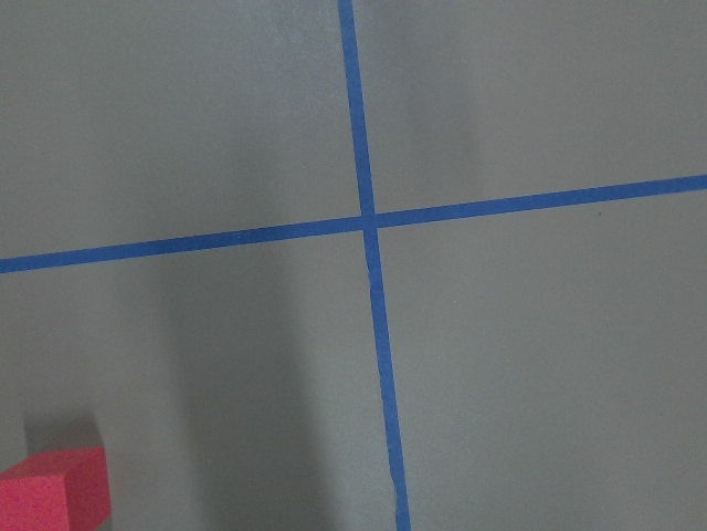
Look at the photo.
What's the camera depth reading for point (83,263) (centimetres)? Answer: The z-distance from the camera to point (83,263) is 36.5 cm.
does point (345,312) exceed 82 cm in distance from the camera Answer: no
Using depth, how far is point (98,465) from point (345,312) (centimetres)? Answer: The real-world distance between point (98,465) and point (345,312) is approximately 20.5 cm.
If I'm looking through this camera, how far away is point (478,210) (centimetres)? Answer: Relative to the camera, point (478,210) sits at a depth of 36.1 cm.
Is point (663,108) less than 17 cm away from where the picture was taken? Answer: no
